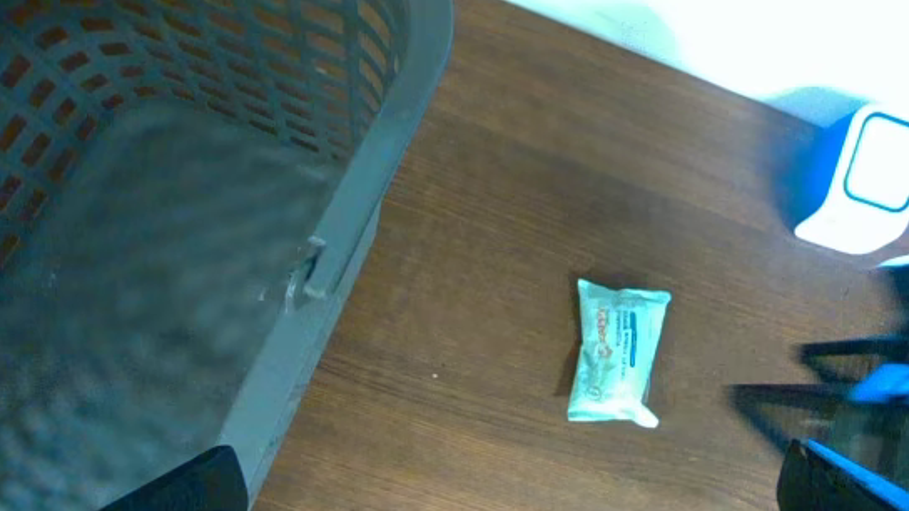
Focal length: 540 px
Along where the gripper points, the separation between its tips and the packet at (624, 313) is 359mm.
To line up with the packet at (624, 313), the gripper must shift right.
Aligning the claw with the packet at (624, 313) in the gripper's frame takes 98mm right and 169mm down.
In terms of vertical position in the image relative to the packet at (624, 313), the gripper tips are further down.
